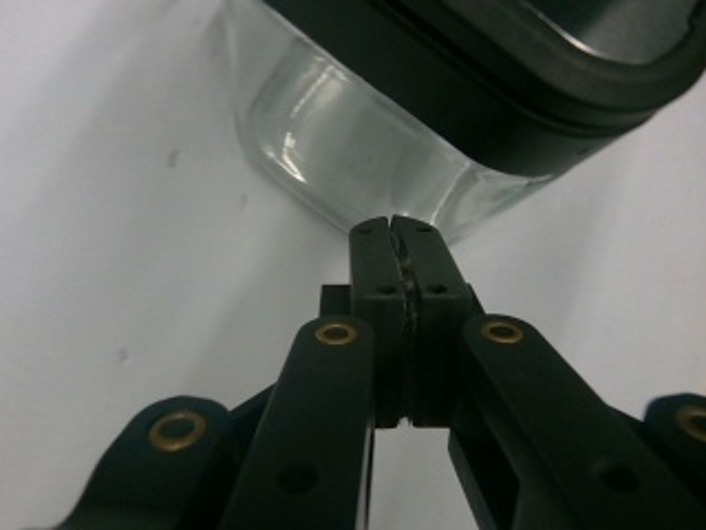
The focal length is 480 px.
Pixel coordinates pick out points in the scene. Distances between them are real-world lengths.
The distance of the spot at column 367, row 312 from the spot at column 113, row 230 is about 8 centimeters.
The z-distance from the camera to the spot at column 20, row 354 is 11 centimeters.
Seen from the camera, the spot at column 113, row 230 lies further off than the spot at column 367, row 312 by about 4 centimeters.
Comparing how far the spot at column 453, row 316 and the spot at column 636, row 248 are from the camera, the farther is the spot at column 636, row 248.
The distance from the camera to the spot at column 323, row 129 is 14 centimeters.
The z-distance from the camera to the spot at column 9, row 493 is 11 centimeters.
